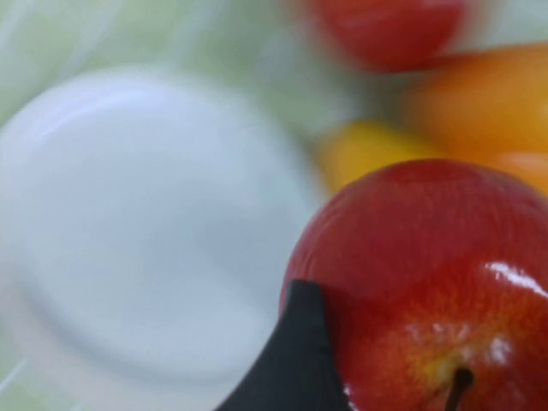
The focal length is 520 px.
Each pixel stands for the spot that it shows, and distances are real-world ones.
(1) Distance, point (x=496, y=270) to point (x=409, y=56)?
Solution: 15.1 centimetres.
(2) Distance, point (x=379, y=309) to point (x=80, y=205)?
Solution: 23.4 centimetres.
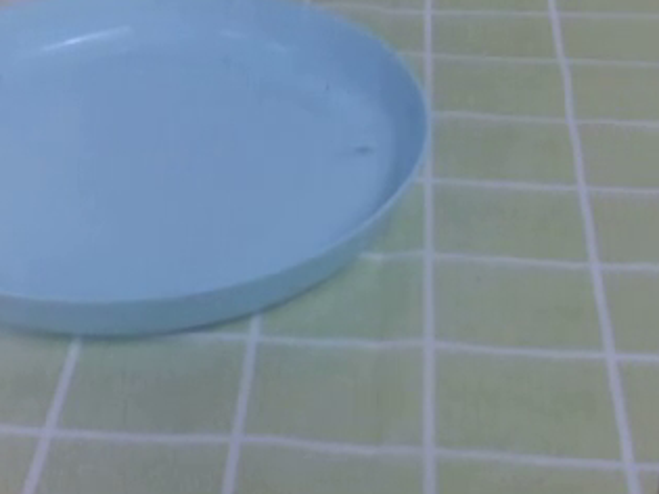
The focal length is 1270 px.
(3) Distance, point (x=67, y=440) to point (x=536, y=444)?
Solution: 12.1 centimetres.
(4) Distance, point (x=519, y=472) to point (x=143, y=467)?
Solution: 9.5 centimetres.
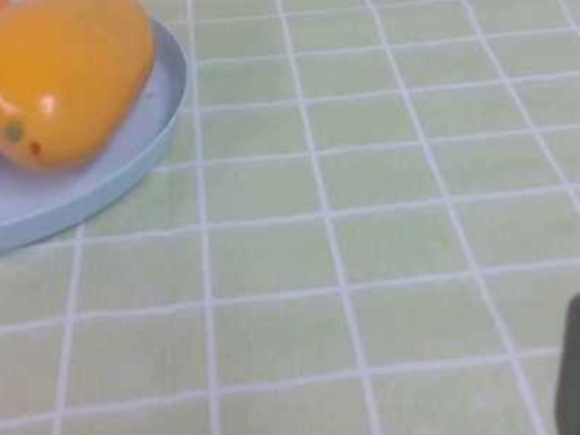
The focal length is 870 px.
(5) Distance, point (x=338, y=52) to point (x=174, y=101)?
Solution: 9.5 centimetres.
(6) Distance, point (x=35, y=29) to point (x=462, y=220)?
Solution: 18.8 centimetres.
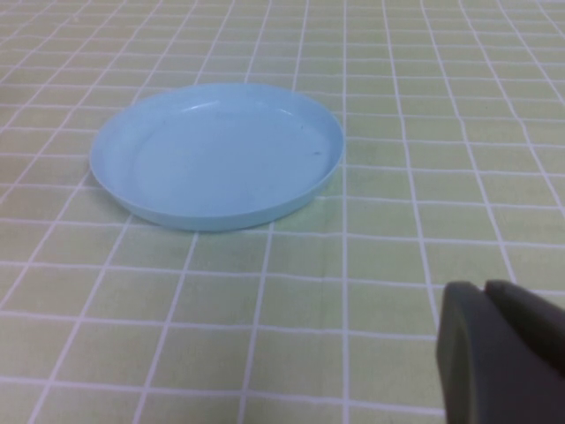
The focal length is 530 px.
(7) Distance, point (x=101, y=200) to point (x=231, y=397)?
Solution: 19.3 centimetres.
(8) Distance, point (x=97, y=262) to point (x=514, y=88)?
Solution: 41.5 centimetres.
